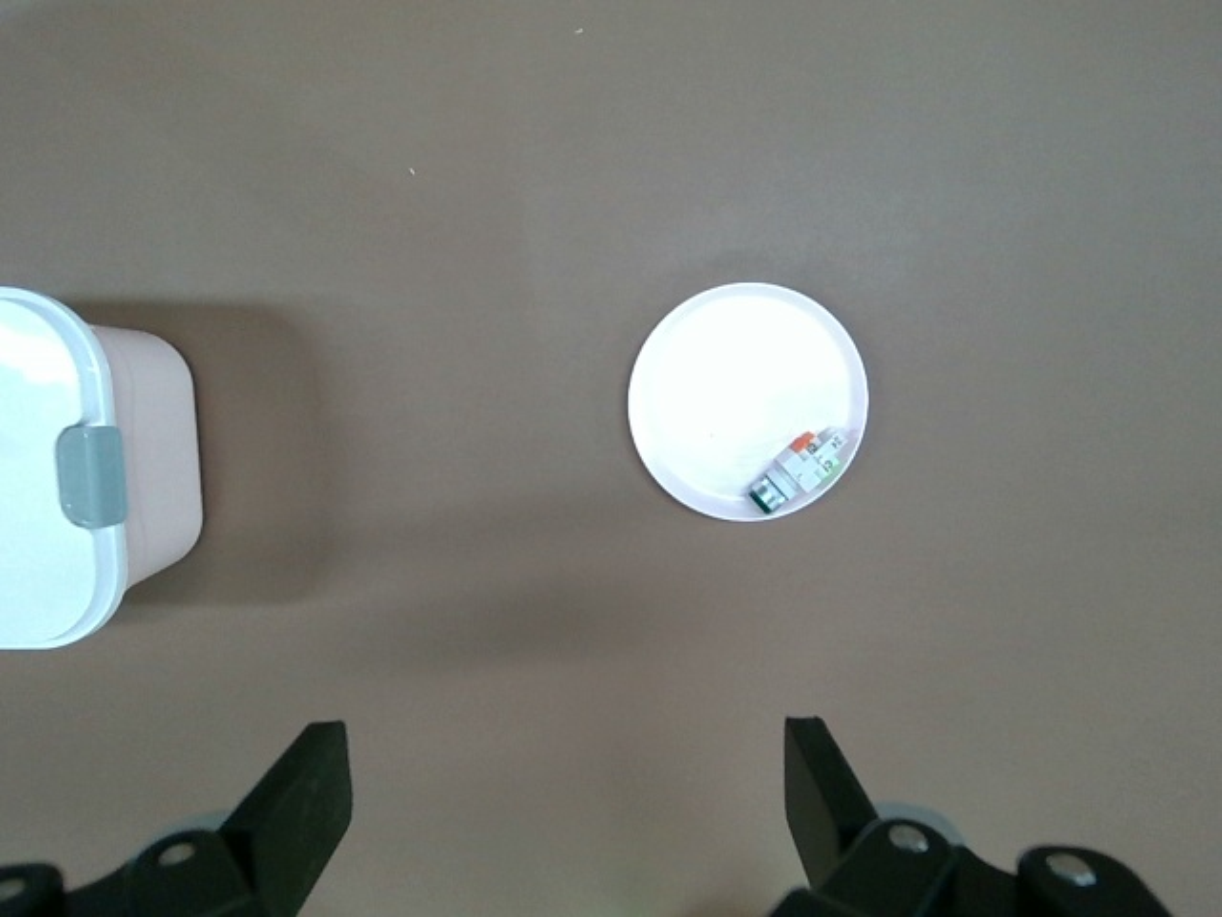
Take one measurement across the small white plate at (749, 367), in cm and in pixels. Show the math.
Physical size ≈ 18.5 cm
Edges: (629, 402), (867, 402)
Size in the image = 867 - 629 = 238 px
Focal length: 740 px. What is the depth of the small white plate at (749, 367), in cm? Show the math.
Depth = focal length · physical size / size in the image = 740 · 18.5 / 238 = 57.5 cm
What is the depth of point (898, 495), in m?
0.591
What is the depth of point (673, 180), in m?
0.570
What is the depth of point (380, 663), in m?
0.640
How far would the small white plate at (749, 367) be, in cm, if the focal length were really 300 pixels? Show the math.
Depth = focal length · physical size / size in the image = 300 · 18.5 / 238 = 23.3 cm
